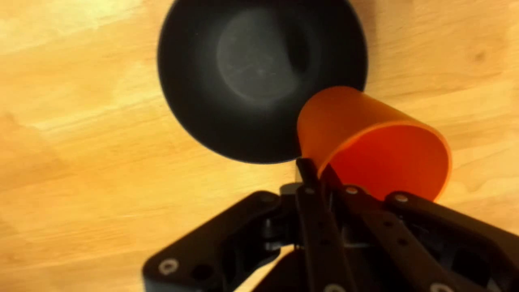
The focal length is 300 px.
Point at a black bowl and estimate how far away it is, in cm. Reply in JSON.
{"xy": [254, 53], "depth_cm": 29.5}
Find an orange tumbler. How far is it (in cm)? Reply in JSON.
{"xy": [386, 153], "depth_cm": 21.4}
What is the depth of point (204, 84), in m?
0.290
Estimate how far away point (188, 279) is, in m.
0.083
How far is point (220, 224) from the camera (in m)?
0.103
